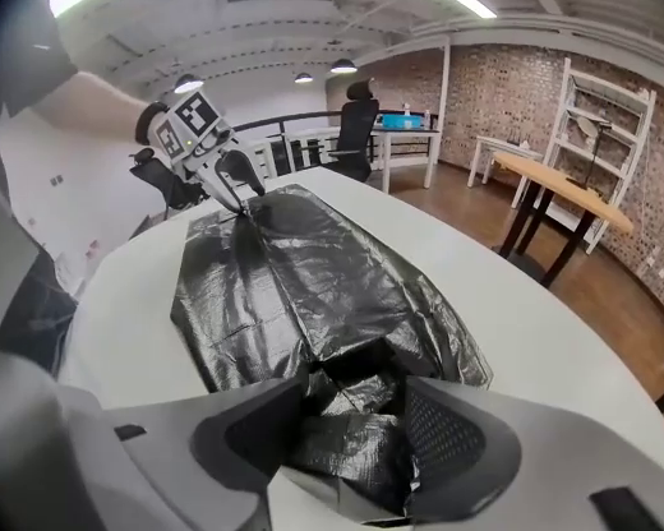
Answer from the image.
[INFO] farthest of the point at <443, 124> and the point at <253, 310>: the point at <443, 124>
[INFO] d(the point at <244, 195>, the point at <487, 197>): 116.1in
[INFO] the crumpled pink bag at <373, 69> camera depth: not in this picture
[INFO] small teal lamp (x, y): small teal lamp not visible
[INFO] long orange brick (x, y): no long orange brick in this image
